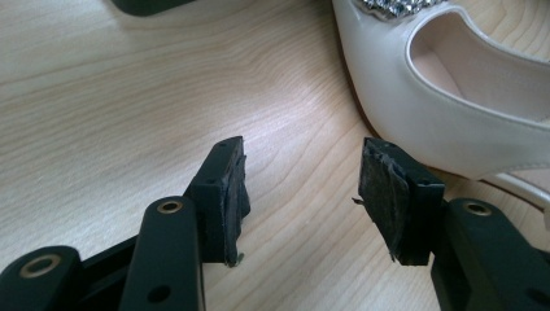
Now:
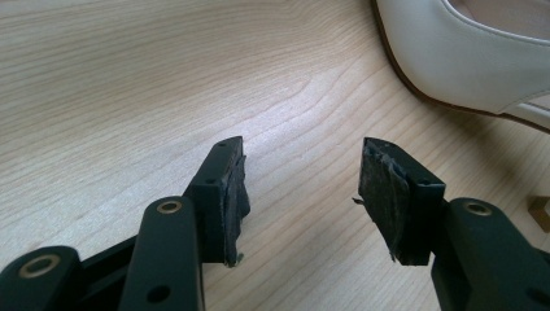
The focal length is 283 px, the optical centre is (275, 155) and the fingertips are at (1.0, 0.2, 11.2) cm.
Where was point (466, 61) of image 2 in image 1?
[437, 127]
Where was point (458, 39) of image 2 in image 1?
[427, 105]
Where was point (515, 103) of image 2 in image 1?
[493, 172]
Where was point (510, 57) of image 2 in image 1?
[481, 129]
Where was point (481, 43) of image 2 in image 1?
[450, 111]
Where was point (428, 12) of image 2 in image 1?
[396, 76]
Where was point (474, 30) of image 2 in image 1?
[441, 98]
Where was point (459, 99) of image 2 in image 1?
[434, 161]
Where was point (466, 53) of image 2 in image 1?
[436, 120]
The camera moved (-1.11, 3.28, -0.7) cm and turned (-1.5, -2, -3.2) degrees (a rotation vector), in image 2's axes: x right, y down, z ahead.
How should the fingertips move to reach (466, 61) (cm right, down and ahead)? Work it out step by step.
Same point in image 1: (437, 127)
Lens distortion: small
Without the rotation = (437, 127) rotated by (1.5, 2, 3.2) degrees = (452, 128)
Parallax in y = 128 - 61 = 67 px
Pixels from centre = 128 - 155 = -27 px
Depth = (focal length * move down - pixels from centre * move ahead) / parallax = (283 * 3.28 - (-27) * (-0.7)) / 67 = (928.24 - 18.9) / 67 = 909.34 / 67 = 13.6 cm
Right of the camera = (x - centre x) * depth / focal length = (466 - 275) * 13.6 / 283 = 9.2 cm
Down from the camera = (y - centre y) * depth / focal length = (61 - 155) * 13.6 / 283 = -4.5 cm
Offset = (right, down, depth) - fingertips = (9.2, -4.5, 13.6) - (1.0, 0.2, 11.2) = (8.2, -4.7, 2.4) cm
Would the fingertips close on that exact spot? no
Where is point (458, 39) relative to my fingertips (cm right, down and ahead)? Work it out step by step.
Same point in image 1: (427, 105)
Lens distortion: small
Without the rotation = (427, 105) rotated by (1.5, 2, 3.2) degrees = (444, 105)
Parallax in y = 105 - 39 = 66 px
Pixels from centre = 105 - 155 = -50 px
Depth = (focal length * move down - pixels from centre * move ahead) / parallax = (283 * 3.28 - (-50) * (-0.7)) / 66 = (928.24 - 35) / 66 = 893.24 / 66 = 13.5 cm
Right of the camera: about 8.9 cm
Down from the camera: about -5.6 cm
Offset = (right, down, depth) - fingertips = (8.9, -5.6, 13.5) - (1.0, 0.2, 11.2) = (7.9, -5.8, 2.3) cm
Would the fingertips close on that exact spot? no
